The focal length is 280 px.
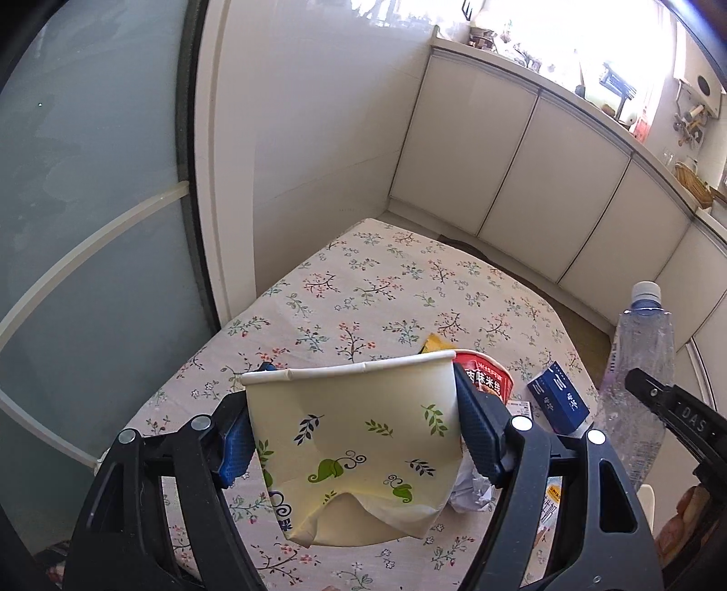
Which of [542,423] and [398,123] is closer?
[542,423]

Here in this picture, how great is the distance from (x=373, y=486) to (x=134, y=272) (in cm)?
25.8

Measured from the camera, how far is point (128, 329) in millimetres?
208

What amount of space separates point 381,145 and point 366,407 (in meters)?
0.890

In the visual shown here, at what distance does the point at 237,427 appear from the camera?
0.075 metres

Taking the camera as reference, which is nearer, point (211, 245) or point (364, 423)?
point (364, 423)

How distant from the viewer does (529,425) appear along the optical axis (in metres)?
0.068

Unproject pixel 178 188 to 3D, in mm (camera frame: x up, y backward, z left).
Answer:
(95, -194, 162)

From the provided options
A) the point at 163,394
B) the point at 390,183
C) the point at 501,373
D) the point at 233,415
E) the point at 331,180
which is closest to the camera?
the point at 233,415

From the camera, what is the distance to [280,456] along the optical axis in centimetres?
7.9

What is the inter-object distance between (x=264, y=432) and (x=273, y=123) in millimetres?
465

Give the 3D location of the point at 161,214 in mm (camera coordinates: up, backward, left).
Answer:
(76, -199, 184)

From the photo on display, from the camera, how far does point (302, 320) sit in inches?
13.98

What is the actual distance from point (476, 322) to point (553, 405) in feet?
0.592

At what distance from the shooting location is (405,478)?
85 millimetres

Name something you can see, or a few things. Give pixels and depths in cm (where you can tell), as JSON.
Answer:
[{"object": "floral tablecloth", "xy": [386, 291], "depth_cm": 42.6}, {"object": "frosted glass door", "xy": [91, 227]}, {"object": "crumpled paper cup", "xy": [359, 437], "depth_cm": 8.5}]

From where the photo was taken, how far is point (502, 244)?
99.9 centimetres

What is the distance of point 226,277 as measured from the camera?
311 mm
